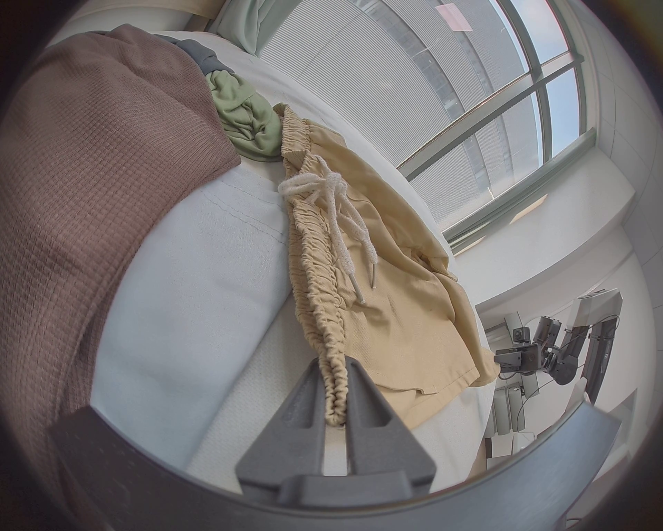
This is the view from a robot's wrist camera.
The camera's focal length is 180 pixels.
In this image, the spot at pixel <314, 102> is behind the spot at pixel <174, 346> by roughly 42.8 cm.
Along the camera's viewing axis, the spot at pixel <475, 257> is 157.6 cm out.
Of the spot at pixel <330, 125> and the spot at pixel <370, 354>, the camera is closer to the spot at pixel <370, 354>.
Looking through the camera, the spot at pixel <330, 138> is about 15.8 cm away.
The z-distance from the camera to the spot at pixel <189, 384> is 4.8 cm.
